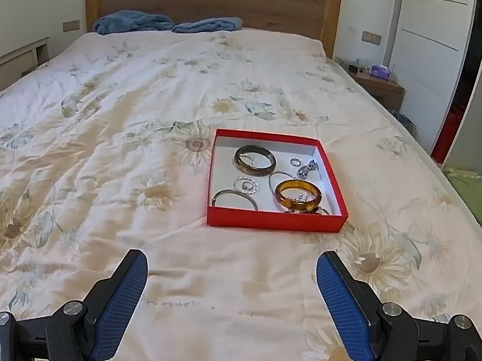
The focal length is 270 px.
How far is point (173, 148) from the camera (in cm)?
51.8
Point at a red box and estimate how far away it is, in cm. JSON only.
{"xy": [270, 216], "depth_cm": 36.6}
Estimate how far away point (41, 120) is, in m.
0.583
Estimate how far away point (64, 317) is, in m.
0.065
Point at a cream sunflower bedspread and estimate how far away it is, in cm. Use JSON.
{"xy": [77, 167], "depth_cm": 46.8}
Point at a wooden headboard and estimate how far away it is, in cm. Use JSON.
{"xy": [268, 3], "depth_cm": 155.9}
